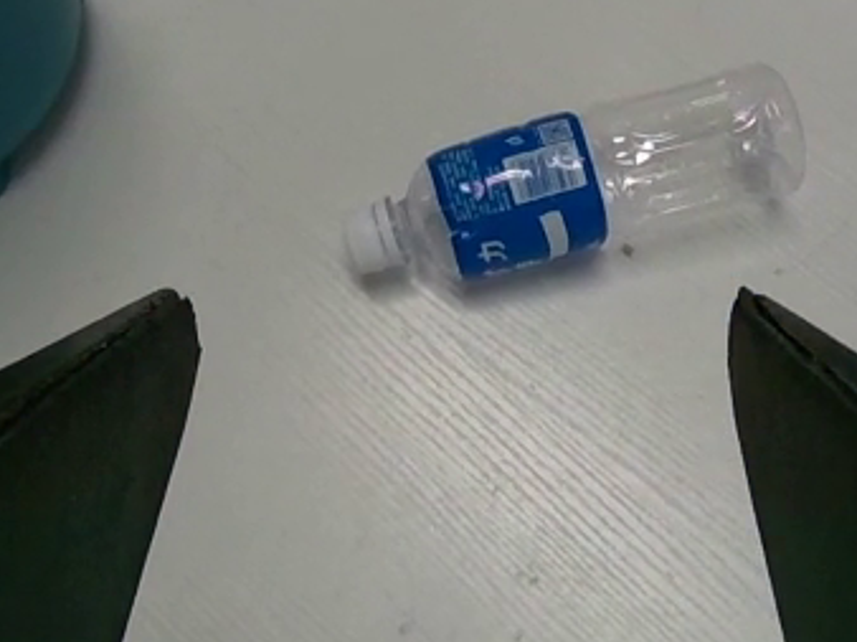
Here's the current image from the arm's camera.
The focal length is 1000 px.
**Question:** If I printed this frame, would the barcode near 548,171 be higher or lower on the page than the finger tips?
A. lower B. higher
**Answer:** B

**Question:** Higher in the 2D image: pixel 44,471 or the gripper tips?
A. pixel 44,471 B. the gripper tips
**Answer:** B

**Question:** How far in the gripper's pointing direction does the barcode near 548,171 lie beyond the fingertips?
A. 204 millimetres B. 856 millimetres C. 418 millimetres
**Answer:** A

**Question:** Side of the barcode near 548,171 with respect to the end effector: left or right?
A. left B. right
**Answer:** B

